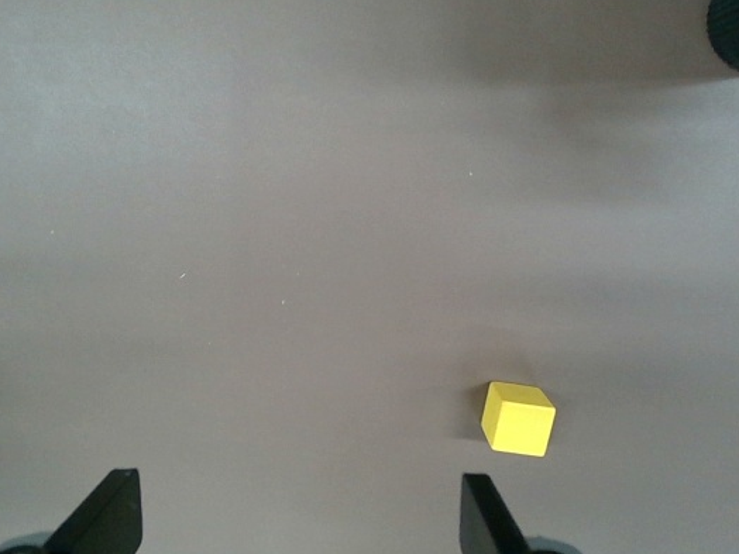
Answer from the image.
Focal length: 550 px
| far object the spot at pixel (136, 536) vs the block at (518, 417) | block at (518, 417) |
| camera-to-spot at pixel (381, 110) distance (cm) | 48.5 |
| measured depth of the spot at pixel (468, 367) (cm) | 53.5 |
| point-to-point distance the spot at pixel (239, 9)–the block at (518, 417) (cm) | 43.5 |
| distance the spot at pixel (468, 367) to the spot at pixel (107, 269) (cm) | 36.2 |
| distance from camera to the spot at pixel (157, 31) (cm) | 46.9 |
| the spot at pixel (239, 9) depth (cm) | 46.6 |
